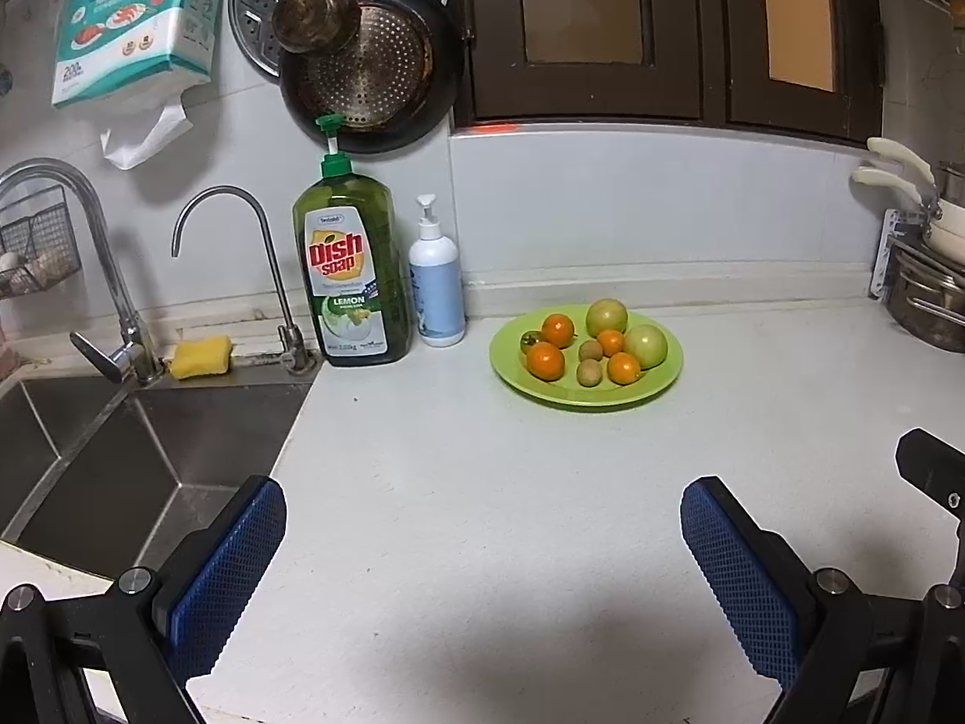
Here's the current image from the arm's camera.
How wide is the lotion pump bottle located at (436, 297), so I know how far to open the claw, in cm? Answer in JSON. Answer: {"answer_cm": 6.0}
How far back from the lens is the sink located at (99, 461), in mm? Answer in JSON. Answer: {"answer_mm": 499}
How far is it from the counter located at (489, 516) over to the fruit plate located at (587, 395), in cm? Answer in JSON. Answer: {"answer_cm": 16.8}
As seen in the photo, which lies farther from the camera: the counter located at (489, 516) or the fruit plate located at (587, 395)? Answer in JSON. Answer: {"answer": "fruit plate"}
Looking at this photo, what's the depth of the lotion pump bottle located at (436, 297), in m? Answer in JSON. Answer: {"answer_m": 0.570}
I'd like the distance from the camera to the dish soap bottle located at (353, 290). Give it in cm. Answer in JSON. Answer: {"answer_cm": 52.4}
